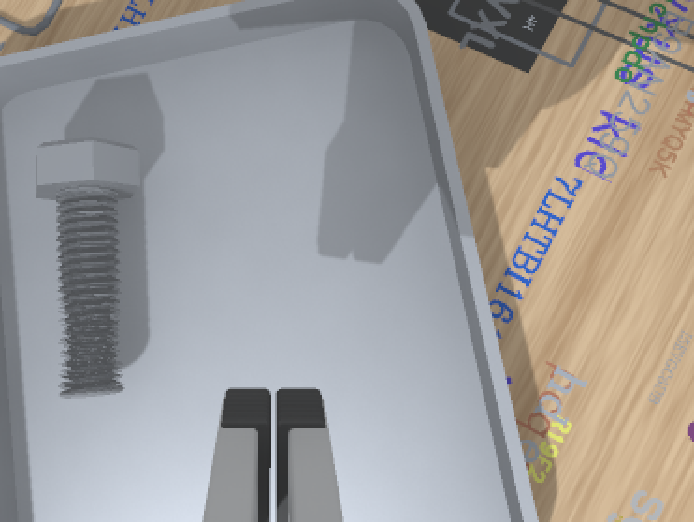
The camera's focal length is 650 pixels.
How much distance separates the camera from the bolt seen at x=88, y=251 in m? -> Around 0.191 meters
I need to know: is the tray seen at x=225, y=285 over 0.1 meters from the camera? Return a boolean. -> True
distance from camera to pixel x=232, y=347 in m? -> Around 0.210 meters
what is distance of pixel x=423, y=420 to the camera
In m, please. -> Around 0.206 meters
